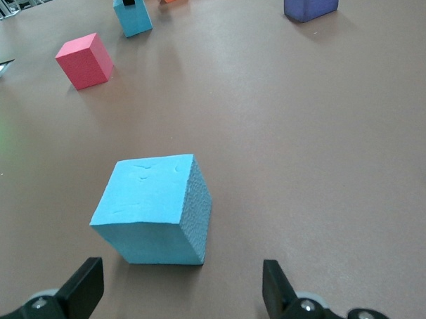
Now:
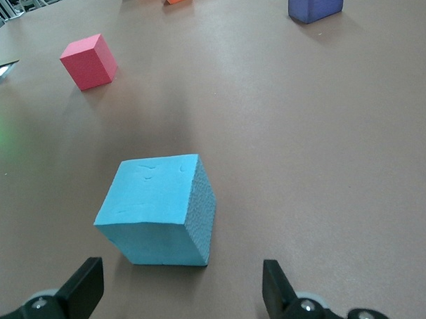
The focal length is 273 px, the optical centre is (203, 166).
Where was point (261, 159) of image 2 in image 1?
[257, 159]
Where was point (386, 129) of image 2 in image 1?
[380, 128]
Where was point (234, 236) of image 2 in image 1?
[230, 235]
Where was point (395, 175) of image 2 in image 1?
[388, 173]
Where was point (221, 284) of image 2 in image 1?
[217, 283]
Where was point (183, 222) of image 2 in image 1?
[178, 222]
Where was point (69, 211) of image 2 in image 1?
[66, 211]
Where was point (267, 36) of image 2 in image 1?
[263, 35]
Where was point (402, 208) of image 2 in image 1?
[395, 206]
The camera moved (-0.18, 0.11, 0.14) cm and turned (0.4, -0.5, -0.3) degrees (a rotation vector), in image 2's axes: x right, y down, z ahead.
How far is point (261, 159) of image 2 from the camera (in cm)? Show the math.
In image 1: (257, 159)
Lens distortion: small
With the camera's turn undone = (257, 159) rotated by (-0.4, 0.5, 0.3) degrees = (260, 161)
Disparity in y = 161 − 159 = 2 px, too small to triangulate
Depth by eye ≈ 25.4 cm
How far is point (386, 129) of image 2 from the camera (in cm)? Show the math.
In image 1: (380, 128)
Lens distortion: small
With the camera's turn undone = (380, 128) rotated by (-0.4, 0.5, 0.3) degrees = (383, 131)
Disparity in x = 383 − 386 = -3 px, too small to triangulate
Depth by eye ≈ 24.1 cm
